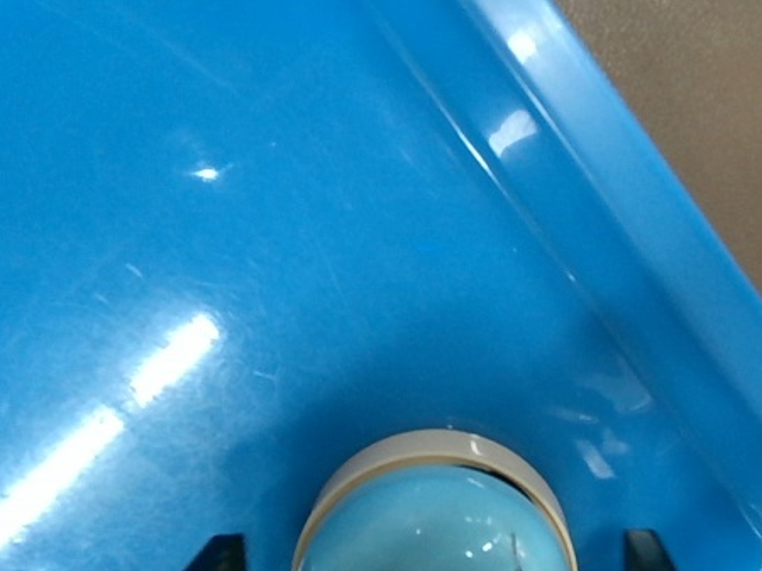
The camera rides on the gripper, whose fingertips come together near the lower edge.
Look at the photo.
The lateral offset of the blue bell from the gripper fingertips is 0.4 centimetres right.
